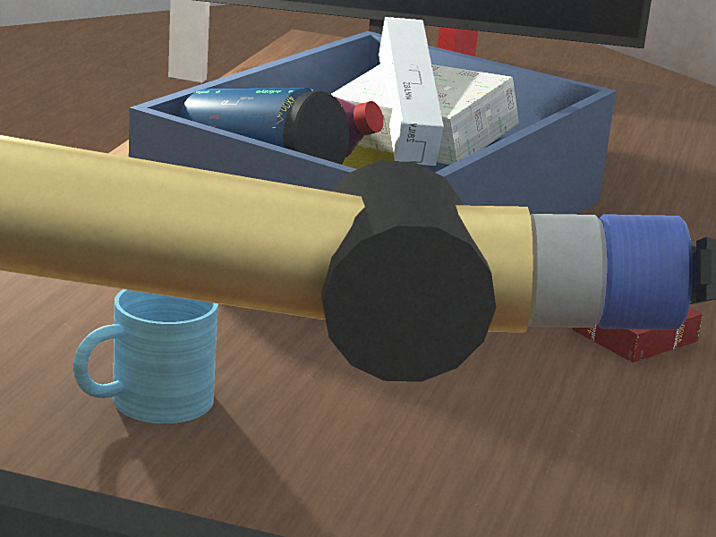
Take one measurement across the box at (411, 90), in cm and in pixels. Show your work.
True span ≈ 4.5 cm
Edges: (389, 94), (435, 87)
Span in the image = √((435 - 389)² + (94 - 87)²) = 47 px
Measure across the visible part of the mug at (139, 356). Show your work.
True span ≈ 10.0 cm
Edges: (78, 347), (214, 367)
Span in the image = √((214 - 78)² + (367 - 347)²) = 137 px
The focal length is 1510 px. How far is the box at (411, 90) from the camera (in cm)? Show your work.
Depth = focal length × true span / span in the image = 1510 × 4.5 / 47 = 144.6 cm
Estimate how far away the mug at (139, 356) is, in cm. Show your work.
Depth = focal length × true span / span in the image = 1510 × 10.0 / 137 = 110.2 cm
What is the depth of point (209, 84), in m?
1.446
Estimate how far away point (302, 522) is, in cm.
98.4
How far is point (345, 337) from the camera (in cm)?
80.3
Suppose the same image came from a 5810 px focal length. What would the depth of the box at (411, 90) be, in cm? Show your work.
Depth = focal length × true span / span in the image = 5810 × 4.5 / 47 = 556.3 cm
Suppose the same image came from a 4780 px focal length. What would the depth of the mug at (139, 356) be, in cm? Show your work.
Depth = focal length × true span / span in the image = 4780 × 10.0 / 137 = 348.9 cm
